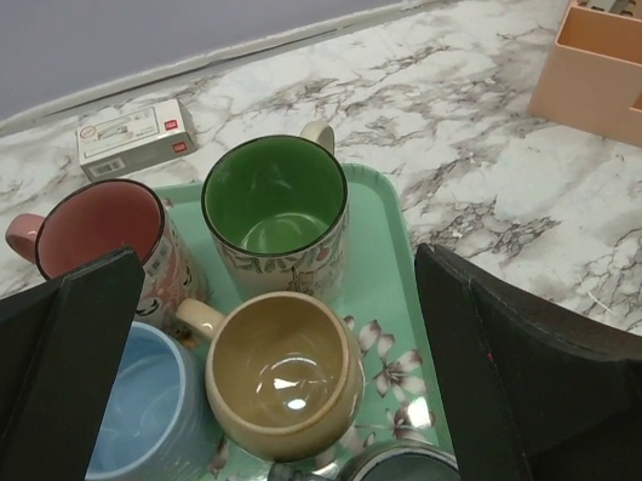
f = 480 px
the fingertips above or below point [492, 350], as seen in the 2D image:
above
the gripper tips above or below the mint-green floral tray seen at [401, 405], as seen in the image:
above
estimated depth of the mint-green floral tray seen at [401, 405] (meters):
0.342
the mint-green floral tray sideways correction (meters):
0.081 to the right
